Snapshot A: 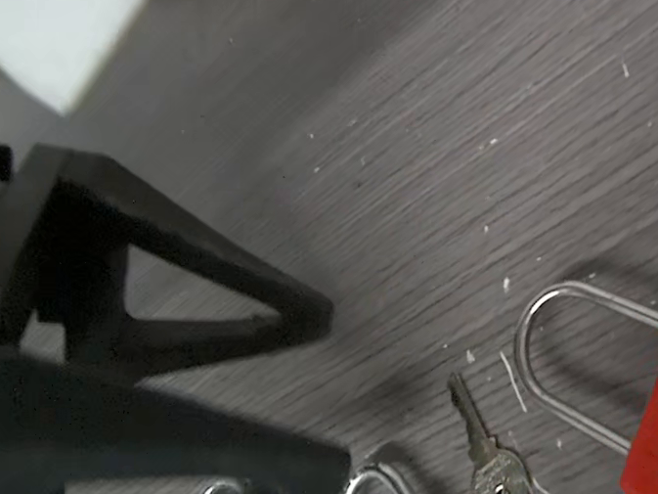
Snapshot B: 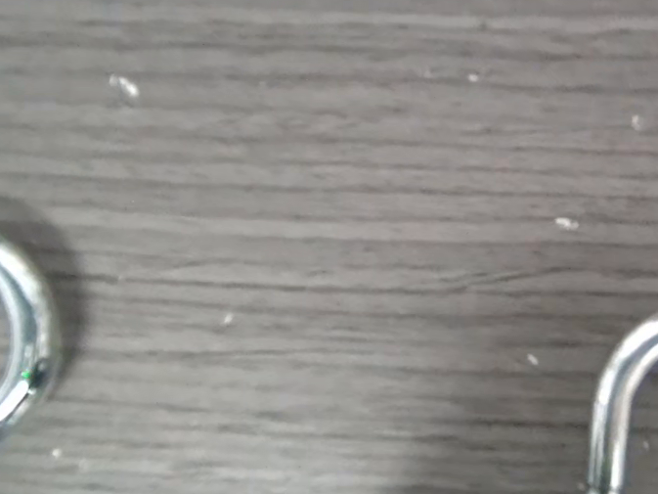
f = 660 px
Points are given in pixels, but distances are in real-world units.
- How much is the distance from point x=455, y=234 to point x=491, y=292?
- 0.010m
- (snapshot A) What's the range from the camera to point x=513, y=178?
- 0.182m
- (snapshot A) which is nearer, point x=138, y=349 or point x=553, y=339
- point x=553, y=339
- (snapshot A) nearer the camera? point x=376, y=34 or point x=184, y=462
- point x=184, y=462
